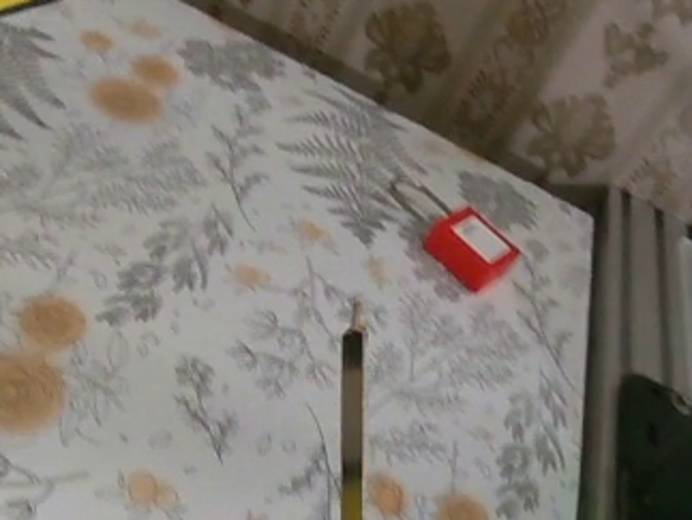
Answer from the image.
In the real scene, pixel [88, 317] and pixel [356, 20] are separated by 35.2cm, point to point.
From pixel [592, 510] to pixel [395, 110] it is 36.5cm.
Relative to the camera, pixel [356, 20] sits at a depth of 63.2cm.
